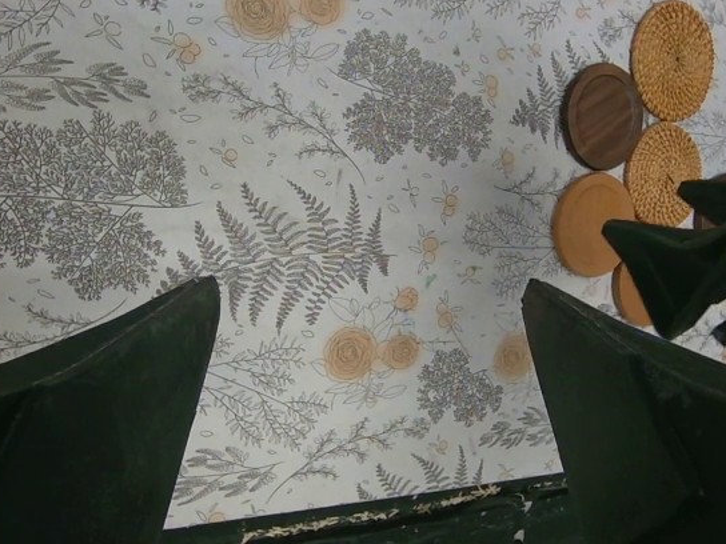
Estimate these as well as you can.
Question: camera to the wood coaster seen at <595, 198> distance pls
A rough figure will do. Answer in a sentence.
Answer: The depth of the wood coaster seen at <595, 198> is 447 mm.

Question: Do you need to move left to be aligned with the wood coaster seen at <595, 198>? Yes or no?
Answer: no

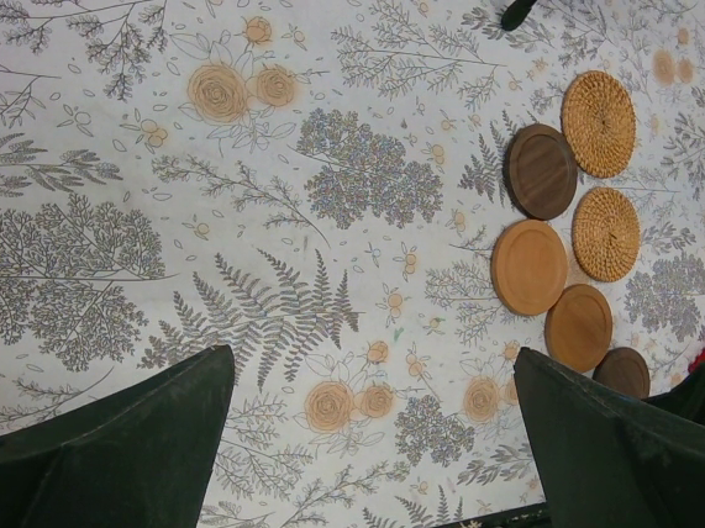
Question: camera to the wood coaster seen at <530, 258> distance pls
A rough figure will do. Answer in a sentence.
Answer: The depth of the wood coaster seen at <530, 258> is 451 mm.

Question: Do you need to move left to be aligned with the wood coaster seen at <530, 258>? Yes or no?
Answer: no

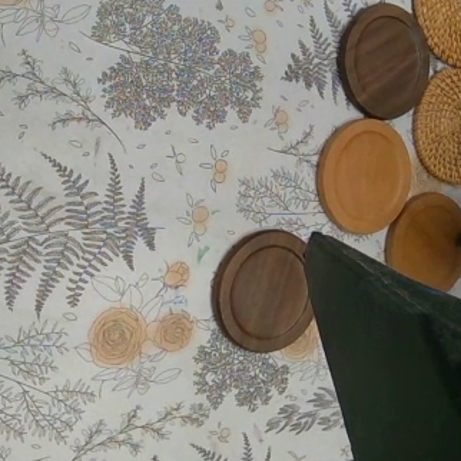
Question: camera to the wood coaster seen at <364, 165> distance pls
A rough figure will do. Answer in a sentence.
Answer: The depth of the wood coaster seen at <364, 165> is 433 mm.

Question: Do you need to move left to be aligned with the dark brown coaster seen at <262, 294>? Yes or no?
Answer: no

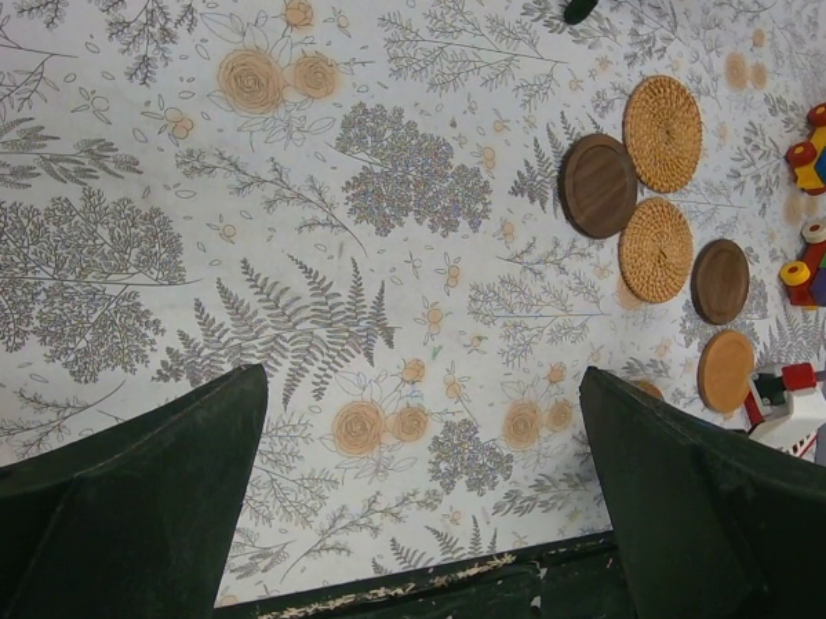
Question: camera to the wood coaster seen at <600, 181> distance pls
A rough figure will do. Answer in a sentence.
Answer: The depth of the wood coaster seen at <600, 181> is 468 mm.

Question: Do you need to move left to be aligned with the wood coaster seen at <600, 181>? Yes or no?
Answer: no

